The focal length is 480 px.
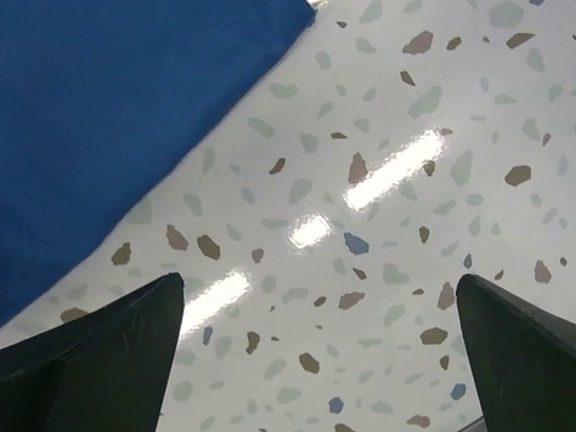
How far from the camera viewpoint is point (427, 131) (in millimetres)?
318

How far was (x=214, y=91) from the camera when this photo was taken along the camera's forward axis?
307 millimetres

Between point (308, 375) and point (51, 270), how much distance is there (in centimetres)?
19.9

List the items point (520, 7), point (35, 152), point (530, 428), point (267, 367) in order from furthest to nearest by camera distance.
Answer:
point (267, 367) → point (35, 152) → point (520, 7) → point (530, 428)

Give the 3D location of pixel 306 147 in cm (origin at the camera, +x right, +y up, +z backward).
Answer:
(1.3, 4.6, -32.0)

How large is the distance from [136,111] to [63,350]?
245mm

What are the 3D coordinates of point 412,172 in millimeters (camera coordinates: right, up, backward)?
(86, 30, -326)

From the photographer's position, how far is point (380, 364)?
0.362 metres

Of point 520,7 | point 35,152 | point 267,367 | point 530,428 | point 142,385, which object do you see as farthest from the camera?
point 267,367

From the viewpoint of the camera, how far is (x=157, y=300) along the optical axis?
0.427ft

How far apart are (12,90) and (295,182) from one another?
18.4 centimetres

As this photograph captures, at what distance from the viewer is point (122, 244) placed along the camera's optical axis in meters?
0.335

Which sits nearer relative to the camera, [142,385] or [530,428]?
[530,428]

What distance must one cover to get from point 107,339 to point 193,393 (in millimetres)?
291

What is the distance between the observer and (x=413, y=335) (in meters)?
0.355

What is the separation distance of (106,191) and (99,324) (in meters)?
0.237

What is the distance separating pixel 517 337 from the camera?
10.0cm

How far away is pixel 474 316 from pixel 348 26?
0.225 metres

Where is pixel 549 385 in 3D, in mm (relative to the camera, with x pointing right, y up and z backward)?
(50, -32, -86)

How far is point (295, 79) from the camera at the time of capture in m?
0.309

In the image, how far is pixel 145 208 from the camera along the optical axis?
1.076ft

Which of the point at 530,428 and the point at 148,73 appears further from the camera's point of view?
the point at 148,73

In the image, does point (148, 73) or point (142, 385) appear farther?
point (148, 73)
